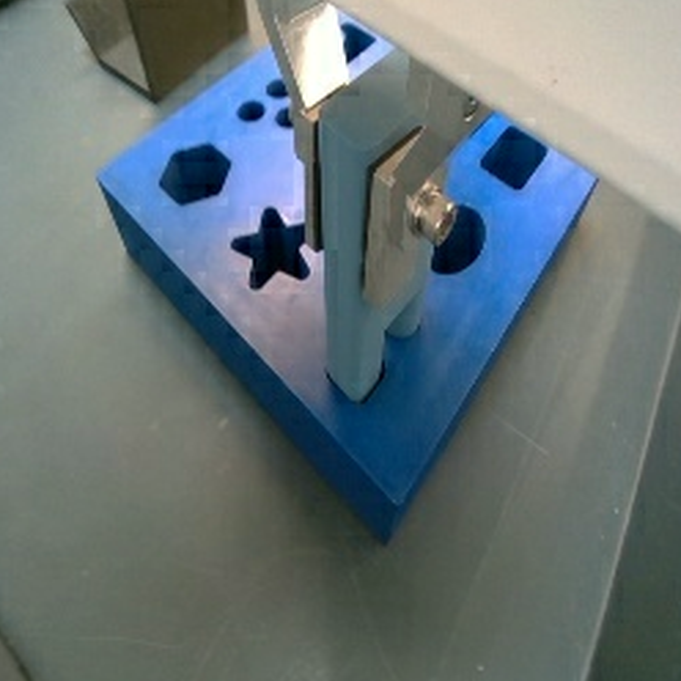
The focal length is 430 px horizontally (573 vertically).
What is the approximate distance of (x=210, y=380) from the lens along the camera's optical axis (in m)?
0.252

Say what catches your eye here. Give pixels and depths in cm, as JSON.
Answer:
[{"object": "star cut-out", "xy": [273, 254], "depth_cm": 25.1}, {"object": "board", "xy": [234, 330], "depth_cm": 21.0}]

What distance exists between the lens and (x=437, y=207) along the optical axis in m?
0.111

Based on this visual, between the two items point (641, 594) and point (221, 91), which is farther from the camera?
point (221, 91)

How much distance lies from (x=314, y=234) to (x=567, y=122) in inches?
3.68

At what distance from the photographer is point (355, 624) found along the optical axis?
0.199 m

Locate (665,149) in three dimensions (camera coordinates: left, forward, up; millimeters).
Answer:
(-43, 58, 19)

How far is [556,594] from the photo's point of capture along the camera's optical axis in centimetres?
20.6

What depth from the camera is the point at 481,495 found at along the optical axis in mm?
226

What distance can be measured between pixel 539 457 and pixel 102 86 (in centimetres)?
41.7

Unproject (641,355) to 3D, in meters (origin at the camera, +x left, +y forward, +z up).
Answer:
(-0.184, 0.265, -0.007)

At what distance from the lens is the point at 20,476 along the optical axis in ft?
0.739

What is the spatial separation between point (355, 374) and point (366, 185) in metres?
0.074

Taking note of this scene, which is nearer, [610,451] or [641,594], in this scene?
[641,594]

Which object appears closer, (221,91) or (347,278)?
(347,278)

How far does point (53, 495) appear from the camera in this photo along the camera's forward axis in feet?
0.726

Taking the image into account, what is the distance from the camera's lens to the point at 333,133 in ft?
0.379

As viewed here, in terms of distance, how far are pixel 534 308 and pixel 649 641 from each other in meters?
0.145
